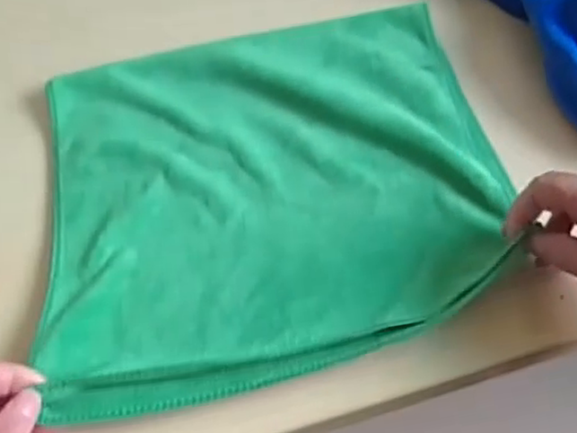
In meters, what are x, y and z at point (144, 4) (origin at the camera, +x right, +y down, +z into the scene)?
(-0.169, -0.250, 0.810)

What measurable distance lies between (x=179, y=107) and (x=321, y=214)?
159mm

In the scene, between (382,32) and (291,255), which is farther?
(382,32)

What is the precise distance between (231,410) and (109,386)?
79 mm

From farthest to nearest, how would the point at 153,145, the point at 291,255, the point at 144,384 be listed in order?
1. the point at 153,145
2. the point at 291,255
3. the point at 144,384

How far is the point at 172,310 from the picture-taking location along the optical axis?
17.88 inches

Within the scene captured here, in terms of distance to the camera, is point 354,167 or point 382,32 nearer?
point 354,167

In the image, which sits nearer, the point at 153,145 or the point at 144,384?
the point at 144,384

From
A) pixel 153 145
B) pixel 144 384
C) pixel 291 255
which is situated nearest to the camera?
pixel 144 384

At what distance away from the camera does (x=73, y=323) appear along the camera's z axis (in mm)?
452

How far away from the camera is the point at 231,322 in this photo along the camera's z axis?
442 mm

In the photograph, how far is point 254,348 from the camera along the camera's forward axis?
0.429 metres

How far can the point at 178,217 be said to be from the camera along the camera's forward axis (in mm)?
494

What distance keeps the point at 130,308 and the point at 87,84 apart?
0.740 ft

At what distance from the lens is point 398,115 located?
0.517 metres

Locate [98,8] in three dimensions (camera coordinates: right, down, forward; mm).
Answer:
(-220, -243, 806)

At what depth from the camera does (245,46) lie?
1.898 feet

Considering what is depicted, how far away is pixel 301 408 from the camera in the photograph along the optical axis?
17.48 inches

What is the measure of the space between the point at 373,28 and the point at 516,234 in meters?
0.255

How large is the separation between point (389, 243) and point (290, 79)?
0.569ft

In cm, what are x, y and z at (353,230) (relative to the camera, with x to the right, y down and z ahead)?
(4.5, 1.0, 47.1)

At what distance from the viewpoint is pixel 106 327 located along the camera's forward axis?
450 mm

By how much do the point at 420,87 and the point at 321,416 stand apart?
0.856 feet
